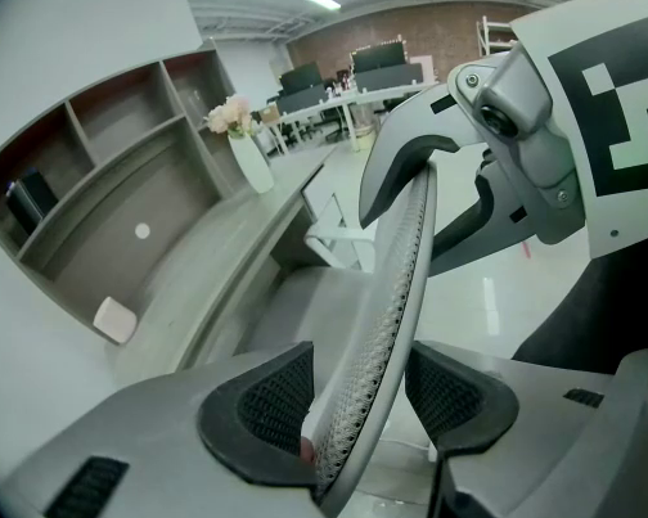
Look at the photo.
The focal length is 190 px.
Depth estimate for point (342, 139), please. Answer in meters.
Around 3.131 m.

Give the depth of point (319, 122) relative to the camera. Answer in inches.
About 139.3 in from the camera.

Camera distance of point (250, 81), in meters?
The camera is 3.135 m from point (250, 81).

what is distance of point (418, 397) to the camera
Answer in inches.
Looks like 2.9 in.

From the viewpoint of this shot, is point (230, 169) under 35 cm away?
no

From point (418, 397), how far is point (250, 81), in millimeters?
It comes to 5132 mm.

